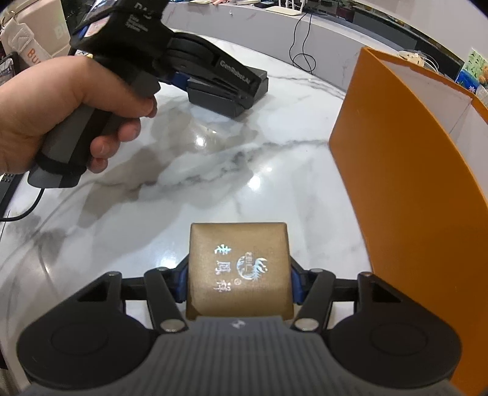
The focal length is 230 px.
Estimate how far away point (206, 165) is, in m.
0.221
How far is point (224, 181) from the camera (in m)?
0.212
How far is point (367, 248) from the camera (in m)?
0.169
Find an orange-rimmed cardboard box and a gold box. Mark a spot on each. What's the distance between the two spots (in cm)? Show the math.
Orange-rimmed cardboard box: pixel (409, 142), depth: about 10.3 cm
Gold box: pixel (239, 268), depth: about 11.0 cm
Gap in the image plane: about 12.0 cm
Depth gap = 11.0 - 10.3 = 0.7 cm
Distance = sqrt(gap in the image plane^2 + depth gap^2) = sqrt(12.0^2 + 0.7^2) = 12.0 cm
